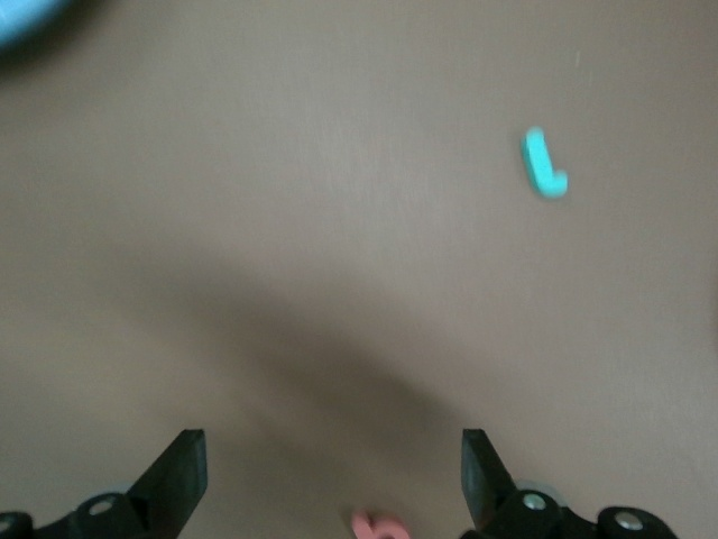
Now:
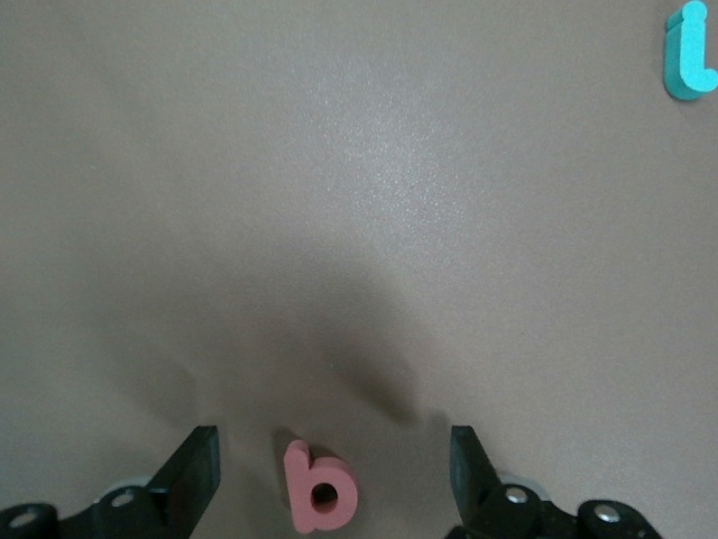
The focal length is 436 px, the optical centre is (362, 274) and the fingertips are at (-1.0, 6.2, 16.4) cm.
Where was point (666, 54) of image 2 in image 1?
[526, 165]
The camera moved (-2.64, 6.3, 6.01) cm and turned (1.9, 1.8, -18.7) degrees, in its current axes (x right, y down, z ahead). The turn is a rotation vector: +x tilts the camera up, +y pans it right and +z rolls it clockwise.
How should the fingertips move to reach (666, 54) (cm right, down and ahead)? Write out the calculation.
In image 1: (526, 165)
Lens distortion: small
Without the rotation = (526, 165) rotated by (-1.9, -1.8, 18.7) degrees = (533, 236)
Shift in y = 236 - 54 = 182 px
Pixels from centre = 236 - 274 = -38 px
Depth = (focal length * move down - pixels from centre * move ahead) / shift = (436 * 6.3 - (-38) * 6.01) / 182 = (2746.8 - (-228.38)) / 182 = 2975.18 / 182 = 16.3 cm
Right of the camera ≈ 11.5 cm
Down from the camera ≈ -8.3 cm
From the fingertips = (right, down, depth) - fingertips = (11.5, -8.3, 16.3) - (-1.0, 6.2, 16.4) = (12.5, -14.5, -0.1) cm
If I closed now, would that point be between the fingertips? no
